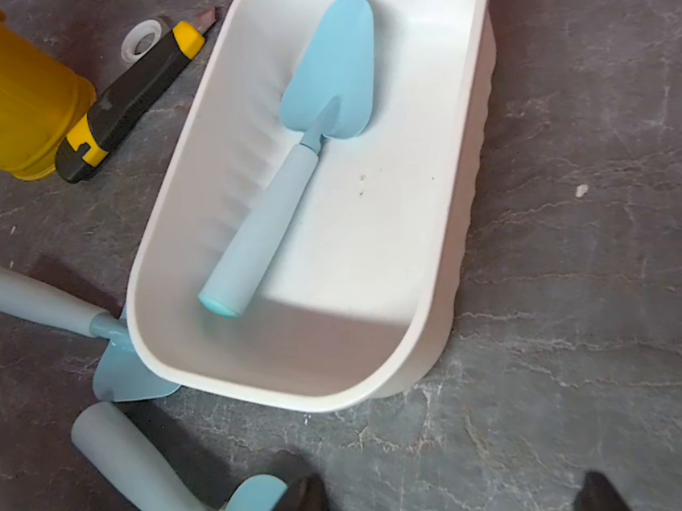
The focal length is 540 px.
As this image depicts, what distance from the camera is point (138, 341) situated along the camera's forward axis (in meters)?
0.28

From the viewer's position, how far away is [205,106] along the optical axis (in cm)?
32.2

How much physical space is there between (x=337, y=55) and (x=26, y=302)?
0.25 metres

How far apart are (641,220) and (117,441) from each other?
11.57 inches

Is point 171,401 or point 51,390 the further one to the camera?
point 51,390

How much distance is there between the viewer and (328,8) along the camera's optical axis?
351 millimetres

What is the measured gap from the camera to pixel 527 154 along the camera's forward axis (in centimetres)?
28.5

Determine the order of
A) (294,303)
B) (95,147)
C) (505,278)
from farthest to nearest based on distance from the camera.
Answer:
1. (95,147)
2. (294,303)
3. (505,278)

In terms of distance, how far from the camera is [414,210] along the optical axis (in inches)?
12.05

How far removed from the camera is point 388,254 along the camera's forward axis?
30.5 cm

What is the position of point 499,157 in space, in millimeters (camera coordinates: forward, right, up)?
(293, 90, 52)

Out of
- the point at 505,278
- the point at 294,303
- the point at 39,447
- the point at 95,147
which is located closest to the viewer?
the point at 505,278

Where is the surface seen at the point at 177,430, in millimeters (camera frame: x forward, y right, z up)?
(342, -88, -90)

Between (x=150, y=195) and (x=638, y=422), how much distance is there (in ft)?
1.13

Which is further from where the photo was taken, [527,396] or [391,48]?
[391,48]

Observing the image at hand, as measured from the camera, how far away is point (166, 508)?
295mm

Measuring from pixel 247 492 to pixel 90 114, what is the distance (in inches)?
11.83

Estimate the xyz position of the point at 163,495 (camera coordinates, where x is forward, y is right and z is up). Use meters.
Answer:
(0.300, -0.083, -0.108)

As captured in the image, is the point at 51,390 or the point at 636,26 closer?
the point at 636,26

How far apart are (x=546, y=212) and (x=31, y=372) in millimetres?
350

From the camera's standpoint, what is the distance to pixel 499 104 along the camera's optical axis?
11.92 inches

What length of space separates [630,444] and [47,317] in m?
0.35

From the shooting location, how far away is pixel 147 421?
354 mm
